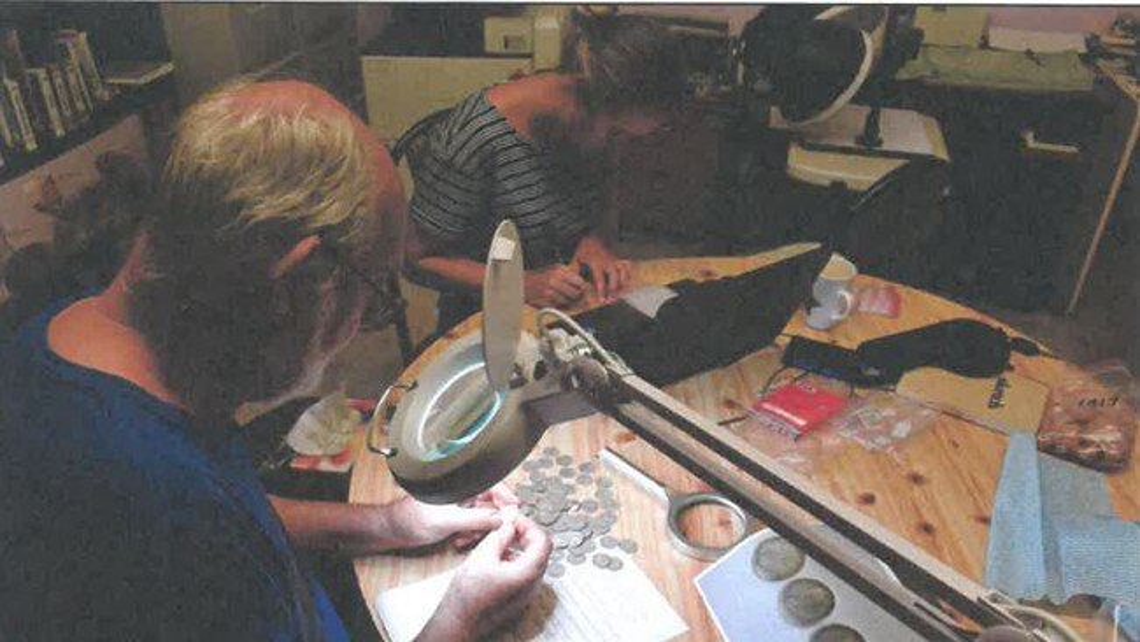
From the camera's viewpoint, the farther of the blue cloth near (1058, 532) and the small red packet near (798, 406) is the small red packet.
From the camera's viewpoint, the farther of the magnifying lamp near (470, 397) and the pile of coin is the pile of coin.
The longest side of the magnifier lens near (458, 413) is approximately 0.10 m.
For the blue cloth near (1058, 532), the width is 0.24 m.
Measured from the camera, the magnifier lens near (458, 413) is 1.11 m away.
